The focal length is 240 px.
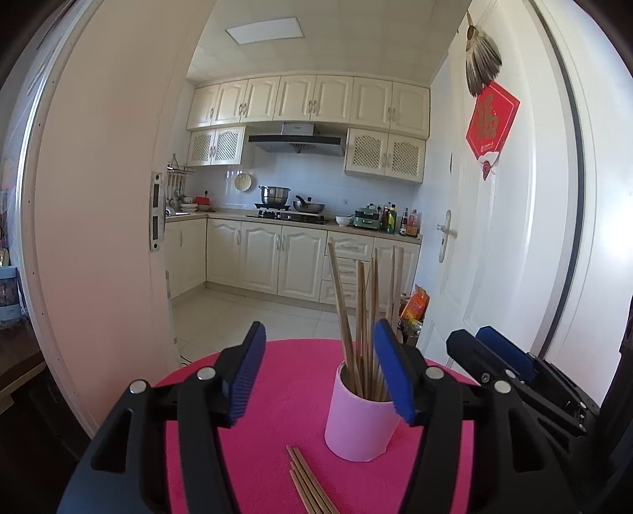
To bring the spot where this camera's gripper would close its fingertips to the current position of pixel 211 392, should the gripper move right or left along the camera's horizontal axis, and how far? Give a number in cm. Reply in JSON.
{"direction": "left", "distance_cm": 3.7}

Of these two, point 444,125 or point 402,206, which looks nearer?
point 444,125

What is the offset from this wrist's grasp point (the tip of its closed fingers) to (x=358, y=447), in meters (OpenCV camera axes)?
(0.043, 0.159, 0.070)

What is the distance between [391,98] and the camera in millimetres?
1822

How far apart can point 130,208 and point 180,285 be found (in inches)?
75.74

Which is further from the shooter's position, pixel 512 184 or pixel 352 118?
pixel 352 118

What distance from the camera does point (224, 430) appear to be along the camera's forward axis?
0.741 ft

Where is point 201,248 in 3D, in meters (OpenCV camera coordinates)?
(-1.152, -0.161, 2.209)

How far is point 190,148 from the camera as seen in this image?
2341 mm

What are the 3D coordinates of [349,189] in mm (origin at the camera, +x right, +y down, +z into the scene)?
(317, -769, 2399)

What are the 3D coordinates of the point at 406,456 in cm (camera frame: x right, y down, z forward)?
(10.6, 23.0, 20.9)

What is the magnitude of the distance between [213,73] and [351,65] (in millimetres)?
1442

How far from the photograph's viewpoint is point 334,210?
8.143ft

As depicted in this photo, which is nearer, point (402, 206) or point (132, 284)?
point (132, 284)

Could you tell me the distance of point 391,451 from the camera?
0.720ft

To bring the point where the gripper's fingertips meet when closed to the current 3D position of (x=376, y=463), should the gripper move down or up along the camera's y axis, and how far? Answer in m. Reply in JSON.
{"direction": "down", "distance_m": 0.193}

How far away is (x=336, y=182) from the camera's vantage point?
240.9cm

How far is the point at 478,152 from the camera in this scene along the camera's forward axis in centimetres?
69.1

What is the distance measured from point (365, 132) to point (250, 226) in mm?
1409

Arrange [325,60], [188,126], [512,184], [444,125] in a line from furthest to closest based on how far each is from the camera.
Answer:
[188,126] > [325,60] > [444,125] > [512,184]

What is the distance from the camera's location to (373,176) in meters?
2.234

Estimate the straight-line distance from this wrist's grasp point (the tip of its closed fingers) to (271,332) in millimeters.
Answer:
1773

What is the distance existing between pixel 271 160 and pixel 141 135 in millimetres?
2393

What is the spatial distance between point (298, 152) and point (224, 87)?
1189mm

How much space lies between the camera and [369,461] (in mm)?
206

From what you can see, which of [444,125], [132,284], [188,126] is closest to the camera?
[132,284]

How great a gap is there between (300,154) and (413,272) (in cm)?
164.2
